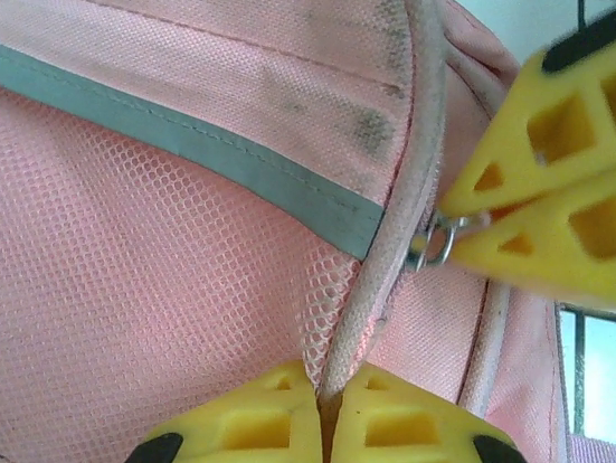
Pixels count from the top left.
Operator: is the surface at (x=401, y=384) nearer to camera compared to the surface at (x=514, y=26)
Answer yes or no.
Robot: yes
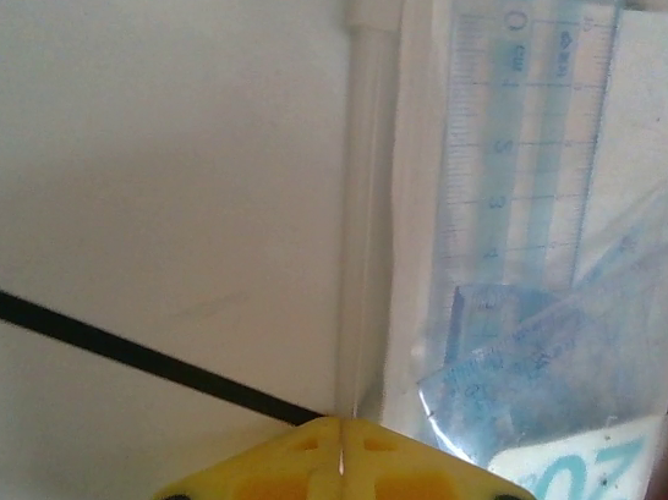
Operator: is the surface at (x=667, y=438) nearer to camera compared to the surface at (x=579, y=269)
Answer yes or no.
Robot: no
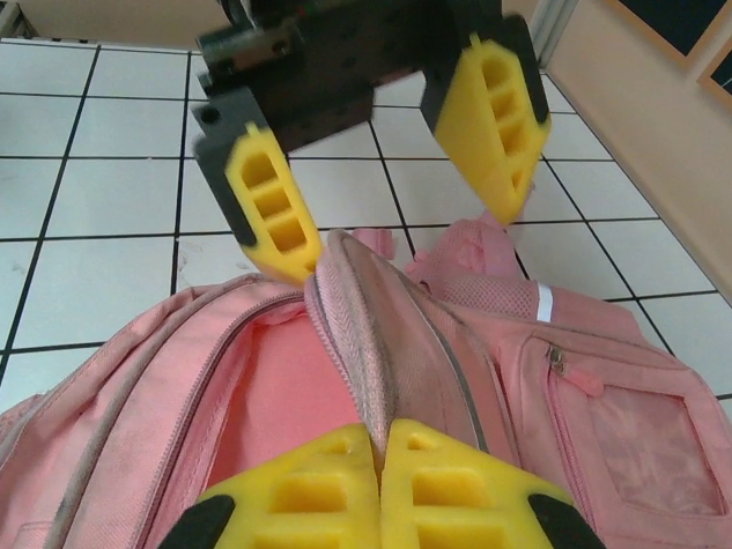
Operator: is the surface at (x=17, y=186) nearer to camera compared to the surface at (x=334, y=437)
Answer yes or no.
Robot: no
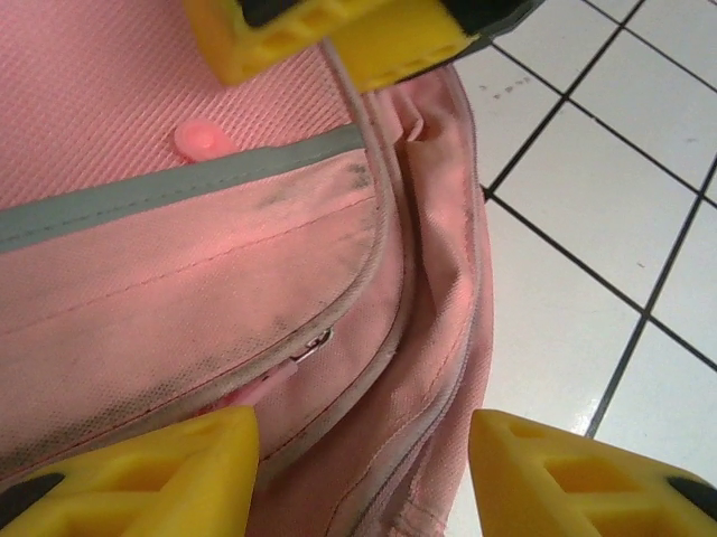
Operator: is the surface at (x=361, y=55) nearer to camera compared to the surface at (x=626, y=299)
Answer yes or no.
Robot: yes
